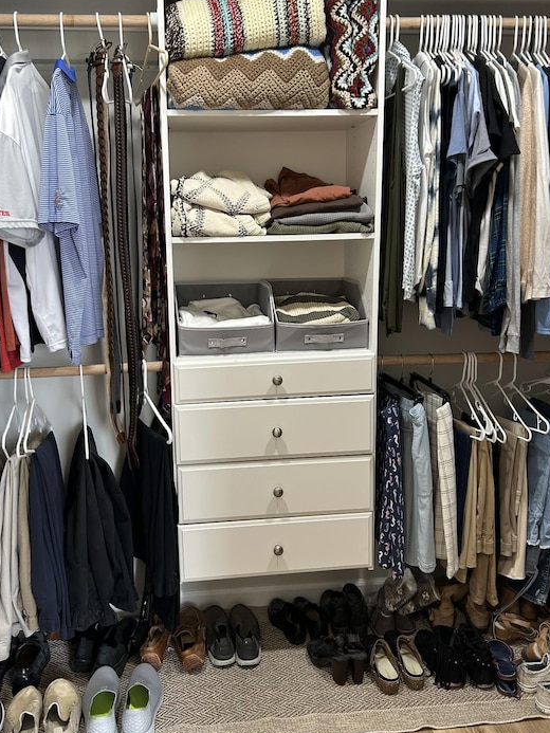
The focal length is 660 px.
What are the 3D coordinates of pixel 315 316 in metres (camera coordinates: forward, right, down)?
(2.05, 0.13, -0.16)

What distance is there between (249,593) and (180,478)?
2.55 feet

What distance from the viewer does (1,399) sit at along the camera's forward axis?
2239 millimetres

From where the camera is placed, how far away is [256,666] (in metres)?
2.22

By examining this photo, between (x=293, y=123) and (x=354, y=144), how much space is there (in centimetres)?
25

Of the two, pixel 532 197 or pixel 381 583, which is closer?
pixel 532 197

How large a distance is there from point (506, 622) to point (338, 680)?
2.10ft

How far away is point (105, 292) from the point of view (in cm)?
190

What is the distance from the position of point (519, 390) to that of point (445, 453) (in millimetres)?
440

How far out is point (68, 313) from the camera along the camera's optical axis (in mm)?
1773

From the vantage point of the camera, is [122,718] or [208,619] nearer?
[122,718]

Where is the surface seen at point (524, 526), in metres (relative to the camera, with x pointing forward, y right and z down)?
(2.19, 0.80, 0.51)

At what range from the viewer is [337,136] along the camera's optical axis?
7.31 ft

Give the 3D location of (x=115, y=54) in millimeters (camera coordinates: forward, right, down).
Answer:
(1771, -442, -867)

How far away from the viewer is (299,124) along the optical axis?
2.05 metres

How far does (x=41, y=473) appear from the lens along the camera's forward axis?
196 cm

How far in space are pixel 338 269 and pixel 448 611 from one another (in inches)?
50.5

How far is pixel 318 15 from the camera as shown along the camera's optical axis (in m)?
1.77

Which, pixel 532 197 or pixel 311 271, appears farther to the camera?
pixel 311 271

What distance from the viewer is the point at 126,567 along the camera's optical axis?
6.76 feet

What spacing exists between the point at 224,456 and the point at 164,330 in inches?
16.8
